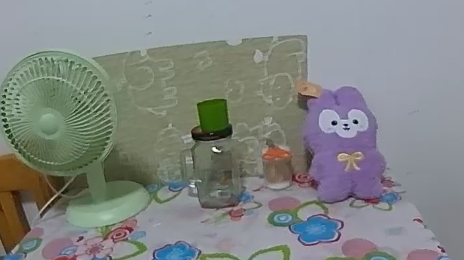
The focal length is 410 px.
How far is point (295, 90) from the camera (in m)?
0.78
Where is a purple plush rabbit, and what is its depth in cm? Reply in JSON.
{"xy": [349, 165], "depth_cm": 68.5}
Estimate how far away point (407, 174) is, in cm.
84.2
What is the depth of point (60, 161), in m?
0.61
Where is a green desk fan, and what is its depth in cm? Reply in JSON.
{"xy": [56, 100], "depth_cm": 55.9}
